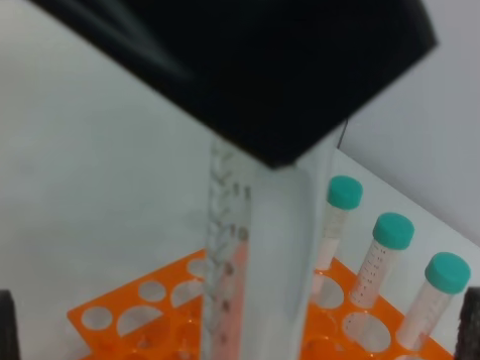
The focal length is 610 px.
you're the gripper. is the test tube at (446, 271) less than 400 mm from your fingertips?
yes
